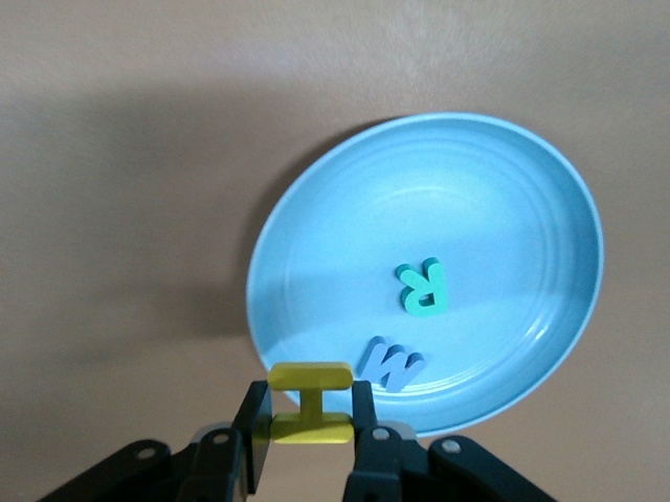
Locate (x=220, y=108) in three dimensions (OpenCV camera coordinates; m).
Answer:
(-0.058, -0.071, 0.199)

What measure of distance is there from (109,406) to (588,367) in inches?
12.90

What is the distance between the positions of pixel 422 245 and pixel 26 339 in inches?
9.29

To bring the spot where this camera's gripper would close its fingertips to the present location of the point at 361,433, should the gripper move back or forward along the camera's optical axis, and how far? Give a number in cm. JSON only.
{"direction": "back", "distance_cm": 4.6}

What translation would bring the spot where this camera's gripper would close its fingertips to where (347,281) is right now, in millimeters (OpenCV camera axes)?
(16, -43, 71)

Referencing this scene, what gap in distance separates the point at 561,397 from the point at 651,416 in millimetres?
85

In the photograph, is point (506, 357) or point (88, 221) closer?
point (88, 221)

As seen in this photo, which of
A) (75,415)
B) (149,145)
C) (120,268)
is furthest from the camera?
(75,415)

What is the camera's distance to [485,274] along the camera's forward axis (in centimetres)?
24.3

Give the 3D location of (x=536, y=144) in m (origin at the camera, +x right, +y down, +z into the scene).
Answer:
(0.098, -0.053, 0.198)

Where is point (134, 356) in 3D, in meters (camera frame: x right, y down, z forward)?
(-0.123, 0.063, 0.245)

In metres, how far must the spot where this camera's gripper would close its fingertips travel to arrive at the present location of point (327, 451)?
0.152

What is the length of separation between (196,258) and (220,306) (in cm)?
3.3

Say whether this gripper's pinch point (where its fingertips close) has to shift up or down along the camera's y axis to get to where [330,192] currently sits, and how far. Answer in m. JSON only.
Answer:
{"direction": "up", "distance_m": 0.091}

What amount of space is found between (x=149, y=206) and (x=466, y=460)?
7.44 inches

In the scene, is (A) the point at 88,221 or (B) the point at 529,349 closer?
(A) the point at 88,221

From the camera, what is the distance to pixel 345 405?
0.217 metres

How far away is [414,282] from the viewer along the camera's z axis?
23.3cm

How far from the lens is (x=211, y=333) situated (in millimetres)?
245

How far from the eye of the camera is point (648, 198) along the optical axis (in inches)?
9.56

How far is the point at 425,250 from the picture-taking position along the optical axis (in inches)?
9.19

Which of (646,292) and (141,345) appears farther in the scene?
(646,292)

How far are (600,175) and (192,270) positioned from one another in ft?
0.794

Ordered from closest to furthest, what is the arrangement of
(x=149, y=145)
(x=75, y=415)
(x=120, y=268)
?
(x=149, y=145) < (x=120, y=268) < (x=75, y=415)

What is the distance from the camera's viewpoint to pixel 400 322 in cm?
24.9

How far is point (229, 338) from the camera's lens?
24.7 centimetres

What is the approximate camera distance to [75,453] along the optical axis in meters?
0.267
